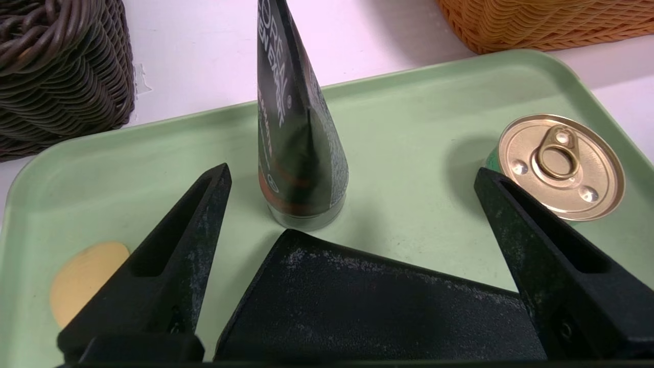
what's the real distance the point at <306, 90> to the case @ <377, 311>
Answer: 0.100m.
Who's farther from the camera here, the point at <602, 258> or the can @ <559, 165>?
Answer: The can @ <559, 165>.
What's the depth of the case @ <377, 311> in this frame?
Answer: 0.141m.
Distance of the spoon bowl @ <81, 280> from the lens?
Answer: 0.173m.
